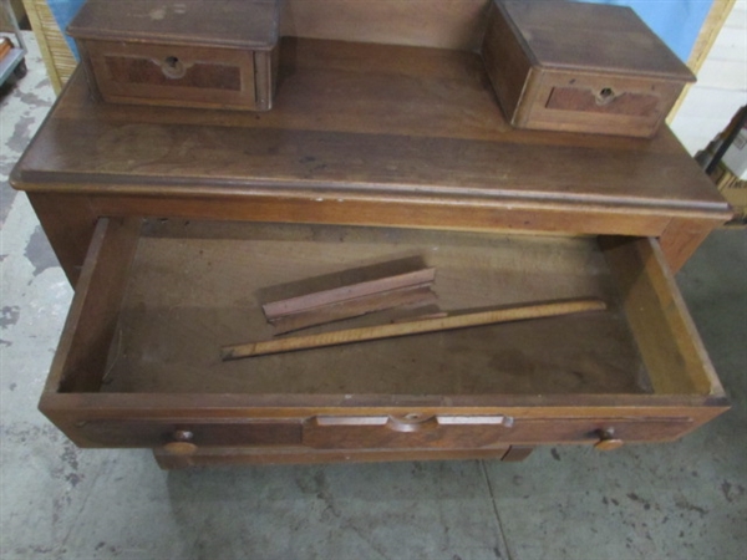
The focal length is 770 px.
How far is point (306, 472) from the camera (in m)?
1.321
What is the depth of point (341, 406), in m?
0.936
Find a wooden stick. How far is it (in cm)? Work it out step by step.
Pixel: (407, 329)
Edge pixels: (220, 351), (601, 303)
Span in pixels = √((601 − 220)² + (351 − 303)²) = 384 px
True span ≈ 57.2 cm
Distance = focal length × true span ÷ span in pixels = 770 × 57.2 ÷ 384 = 114.7 cm
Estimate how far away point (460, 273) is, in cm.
126.2
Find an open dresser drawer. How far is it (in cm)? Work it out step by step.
Pixel: (369, 383)
Edge pixels: (60, 344), (707, 359)
Span in pixels = √((707 − 60)² + (359 − 344)²) = 647 px
True span ≈ 93.5 cm
Distance = focal length × true span ÷ span in pixels = 770 × 93.5 ÷ 647 = 111.3 cm
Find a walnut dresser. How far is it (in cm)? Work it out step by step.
Pixel: (350, 208)
Edge pixels: (56, 253), (674, 283)
Span in pixels = √((674 − 56)² + (283 − 253)²) = 619 px
True span ≈ 86.4 cm
Distance = focal length × true span ÷ span in pixels = 770 × 86.4 ÷ 619 = 107.5 cm
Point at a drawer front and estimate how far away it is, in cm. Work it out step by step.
Pixel: (377, 434)
Edge pixels: (74, 434), (691, 424)
Span in pixels = √((691 − 74)² + (434 − 424)²) = 617 px
True span ≈ 78.4 cm
Distance = focal length × true span ÷ span in pixels = 770 × 78.4 ÷ 617 = 97.8 cm
